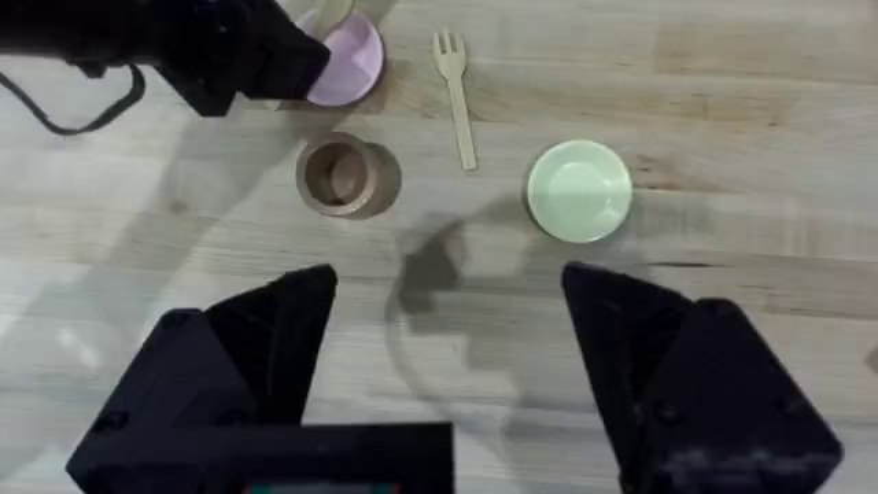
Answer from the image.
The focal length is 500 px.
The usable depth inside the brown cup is 55 mm.
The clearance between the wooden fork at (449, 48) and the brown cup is 49 mm.
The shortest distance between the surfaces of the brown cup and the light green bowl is 100 mm.
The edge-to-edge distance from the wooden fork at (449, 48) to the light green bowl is 41 mm.
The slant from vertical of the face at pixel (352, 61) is 83 deg.
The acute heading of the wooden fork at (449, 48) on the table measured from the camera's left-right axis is 85 deg.
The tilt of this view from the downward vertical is 3 deg.
